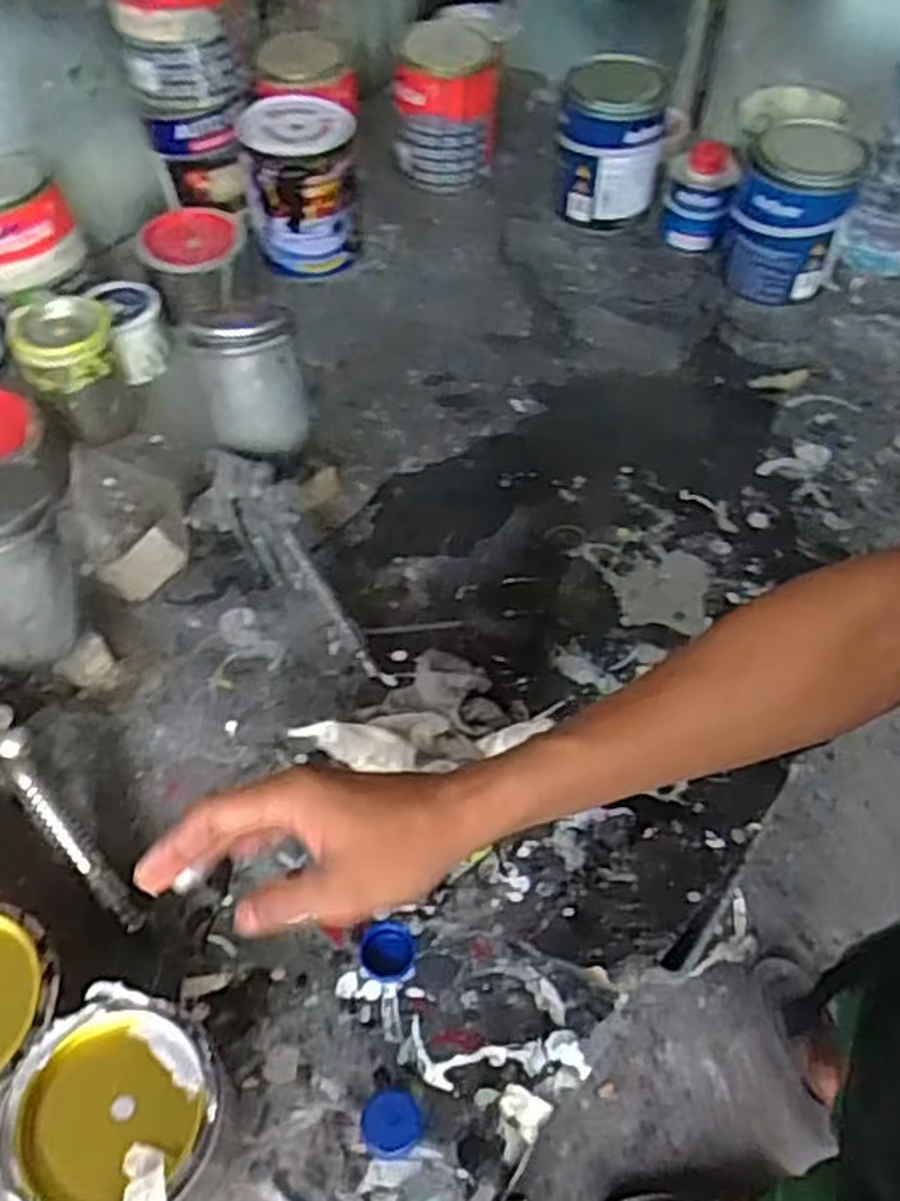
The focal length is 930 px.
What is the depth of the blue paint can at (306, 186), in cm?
91.9
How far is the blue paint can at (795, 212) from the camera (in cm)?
89.0
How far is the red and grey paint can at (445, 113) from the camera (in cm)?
101.2
